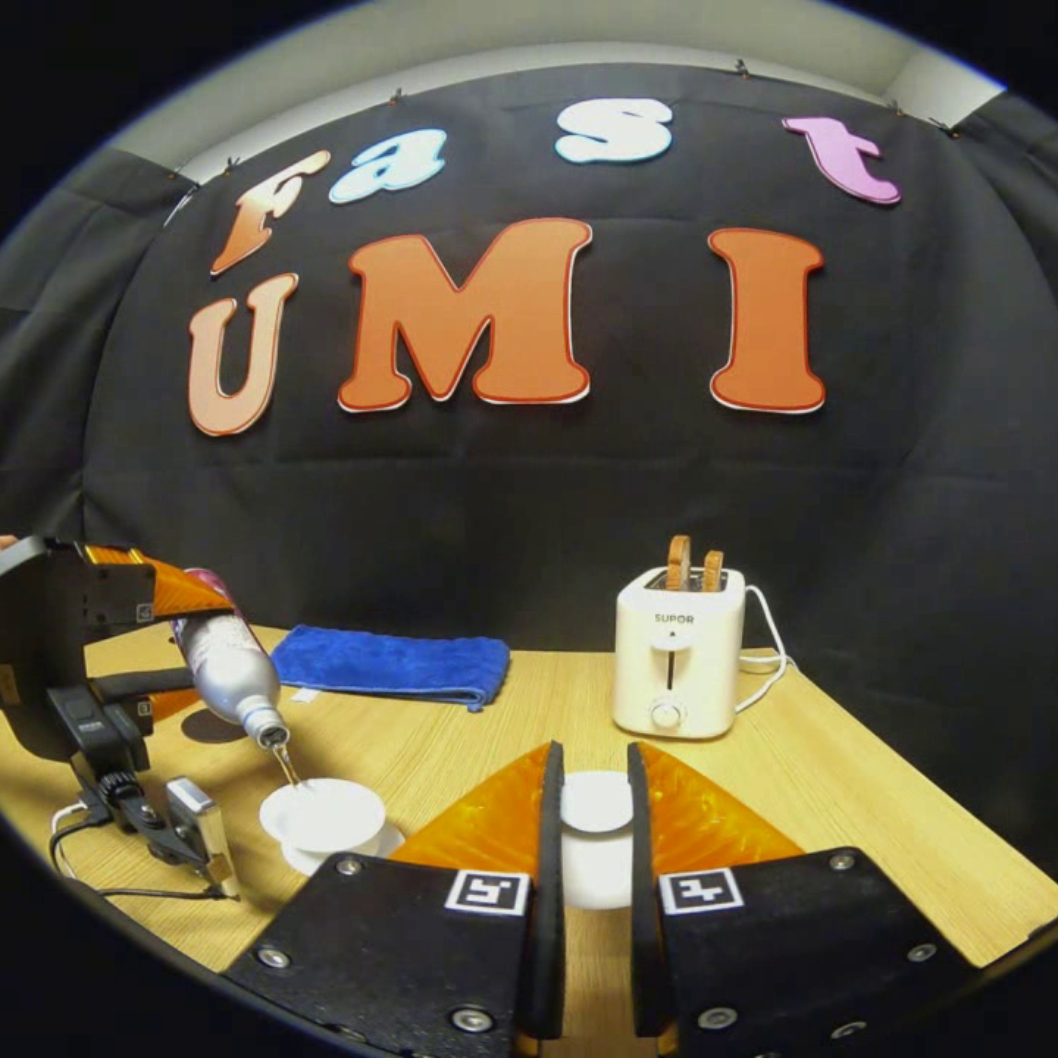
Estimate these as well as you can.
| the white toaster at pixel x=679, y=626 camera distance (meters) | 0.410 |
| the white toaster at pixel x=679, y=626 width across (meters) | 0.119 |
